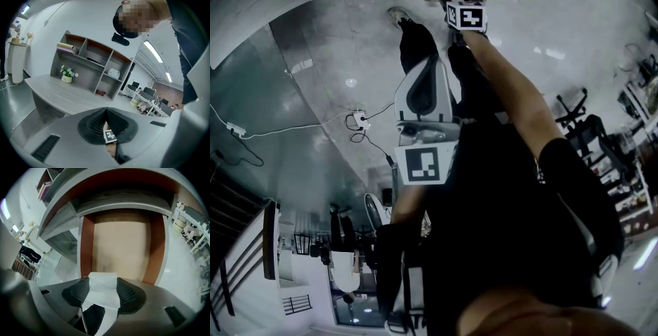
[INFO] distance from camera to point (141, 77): 350 cm
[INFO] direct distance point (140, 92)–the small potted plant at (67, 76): 282 cm
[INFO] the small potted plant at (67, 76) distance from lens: 47 cm
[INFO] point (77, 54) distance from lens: 47 cm
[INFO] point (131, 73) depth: 338 cm
